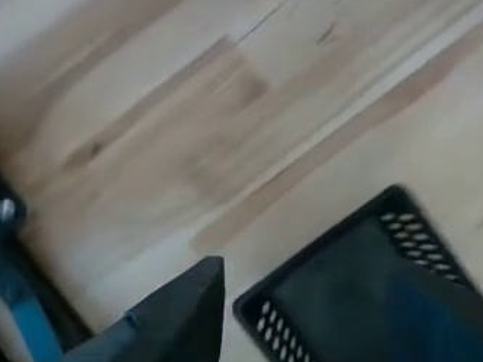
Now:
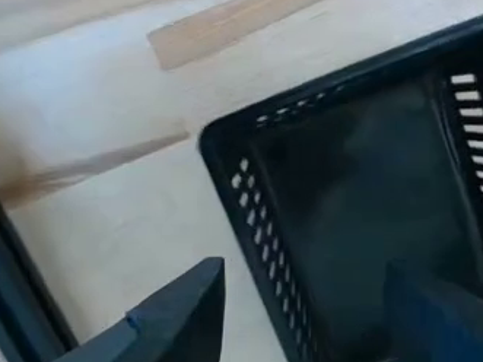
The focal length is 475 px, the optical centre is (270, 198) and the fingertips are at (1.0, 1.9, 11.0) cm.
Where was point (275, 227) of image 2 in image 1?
[298, 339]
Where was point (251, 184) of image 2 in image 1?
[273, 319]
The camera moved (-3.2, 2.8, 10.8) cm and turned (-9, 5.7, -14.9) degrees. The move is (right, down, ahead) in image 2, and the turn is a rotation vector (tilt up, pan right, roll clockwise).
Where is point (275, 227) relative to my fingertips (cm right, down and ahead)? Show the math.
Match in image 1: (298, 339)
Lens distortion: small
Without the rotation = (298, 339) rotated by (9, -5.7, 14.9) degrees = (224, 258)
Shift in x = 224 − 275 = -51 px
Pixels from centre = 224 − 270 = -46 px
Depth = (focal length × move right − pixels from centre × move ahead) ÷ shift = (475 × (-3.2) − (-46) × 10.8) ÷ (-51) = (-1520 − (-496.8)) ÷ (-51) = -1023.2 ÷ (-51) = 20.1 cm
Right of the camera = (x − centre x) × depth ÷ focal length = (275 − 270) × 20.1 ÷ 475 = 0.2 cm
Down from the camera = (y − centre y) × depth ÷ focal length = (227 − 198) × 20.1 ÷ 475 = 1.2 cm
From the fingertips = (right, down, depth) − fingertips = (0.2, 1.2, 20.1) − (1.0, 1.9, 11.0) = (-0.8, -0.7, 9.1) cm
Would closing now pinch that exact spot? no
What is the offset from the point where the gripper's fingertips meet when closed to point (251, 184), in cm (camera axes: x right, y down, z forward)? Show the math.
Match in image 1: (273, 319)
Lens distortion: small
Without the rotation = (273, 319) rotated by (9, -5.7, 14.9) degrees = (205, 234)
Shift in y = 234 − 184 = 50 px
Pixels from centre = 234 − 198 = 36 px
Depth = (focal length × move down − pixels from centre × move ahead) ÷ shift = (475 × 2.8 − 36 × 10.8) ÷ 50 = (1330 − 388.8) ÷ 50 = 941.2 ÷ 50 = 18.8 cm
Right of the camera = (x − centre x) × depth ÷ focal length = (251 − 270) × 18.8 ÷ 475 = -0.8 cm
Down from the camera = (y − centre y) × depth ÷ focal length = (184 − 198) × 18.8 ÷ 475 = -0.6 cm
From the fingertips = (right, down, depth) − fingertips = (-0.8, -0.6, 18.8) − (1.0, 1.9, 11.0) = (-1.8, -2.5, 7.8) cm
Would closing now pinch that exact spot? no
